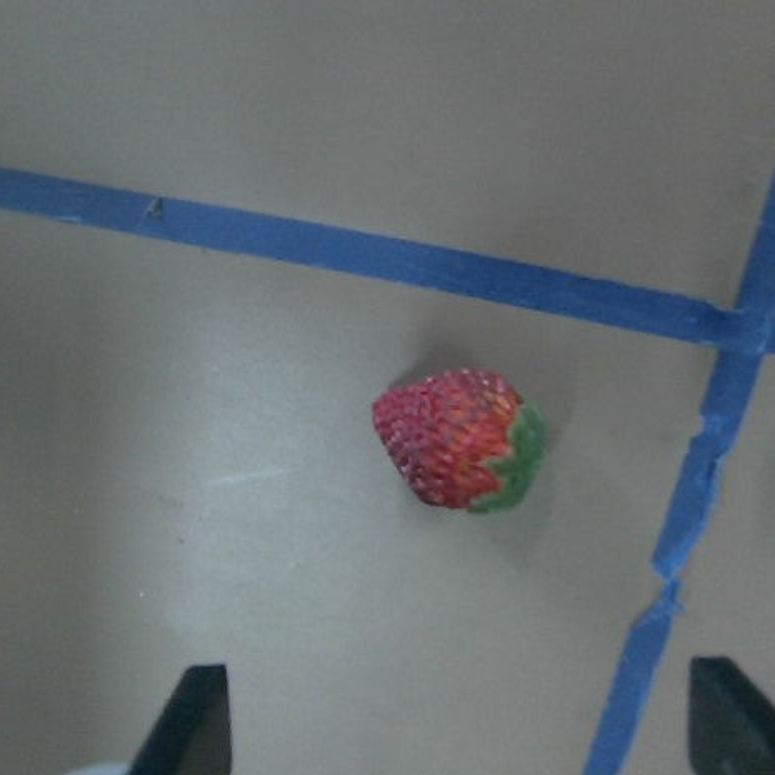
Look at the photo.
How far from the camera would you say the strawberry at column 462, row 437 is? In centimetres, please. -> 15.8cm
wrist view, fingers at the strawberry at column 462, row 437, up or down? -> up
